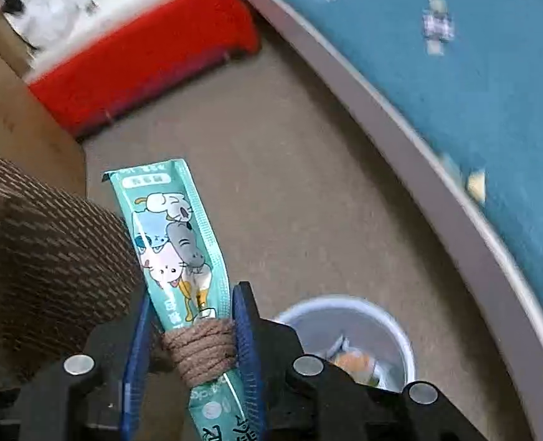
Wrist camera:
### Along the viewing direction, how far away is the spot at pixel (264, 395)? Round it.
Depth: 3 in.

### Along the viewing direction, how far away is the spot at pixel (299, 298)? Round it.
Depth: 34 in.

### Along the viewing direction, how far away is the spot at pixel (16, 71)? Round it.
Depth: 39 in.

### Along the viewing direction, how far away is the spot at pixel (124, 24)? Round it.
Depth: 42 in.

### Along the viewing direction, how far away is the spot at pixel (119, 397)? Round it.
Depth: 3 in.

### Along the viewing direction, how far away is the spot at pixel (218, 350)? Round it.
Depth: 4 in.

